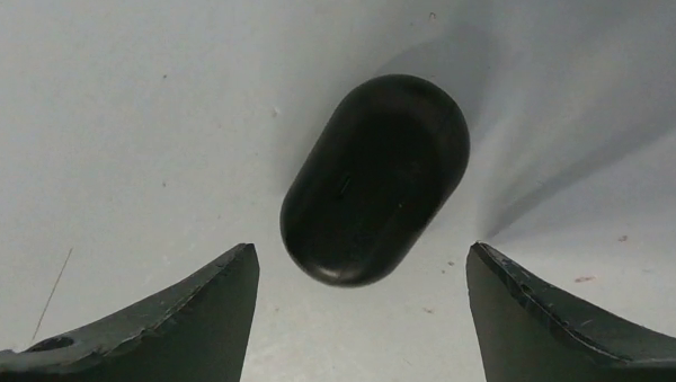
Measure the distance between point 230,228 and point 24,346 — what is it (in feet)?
0.377

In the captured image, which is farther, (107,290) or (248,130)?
(107,290)

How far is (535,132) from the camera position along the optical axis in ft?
0.451

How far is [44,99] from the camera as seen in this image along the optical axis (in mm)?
165

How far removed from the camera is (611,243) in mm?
144

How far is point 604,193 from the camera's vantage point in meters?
0.139

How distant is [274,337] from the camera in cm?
18.0

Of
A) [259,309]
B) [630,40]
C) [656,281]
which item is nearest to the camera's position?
[630,40]

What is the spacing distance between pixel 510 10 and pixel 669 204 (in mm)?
74

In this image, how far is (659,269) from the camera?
0.470ft

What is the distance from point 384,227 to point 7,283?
159 mm

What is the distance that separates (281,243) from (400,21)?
81 millimetres

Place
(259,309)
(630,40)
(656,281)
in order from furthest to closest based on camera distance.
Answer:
(259,309) → (656,281) → (630,40)

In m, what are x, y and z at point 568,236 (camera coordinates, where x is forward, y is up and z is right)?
(0.146, -0.014, 0.071)

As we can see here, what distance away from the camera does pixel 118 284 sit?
0.186 metres

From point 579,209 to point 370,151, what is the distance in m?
0.068

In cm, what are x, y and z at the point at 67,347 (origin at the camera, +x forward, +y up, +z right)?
(7.3, -2.3, -4.0)

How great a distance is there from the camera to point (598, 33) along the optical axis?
4.95 inches

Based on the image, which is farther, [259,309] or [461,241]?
[259,309]

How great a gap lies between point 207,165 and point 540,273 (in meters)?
0.113

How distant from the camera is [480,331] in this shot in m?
0.130

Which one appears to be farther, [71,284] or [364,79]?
[71,284]

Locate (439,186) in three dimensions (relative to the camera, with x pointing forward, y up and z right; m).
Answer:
(0.131, 0.001, 0.028)
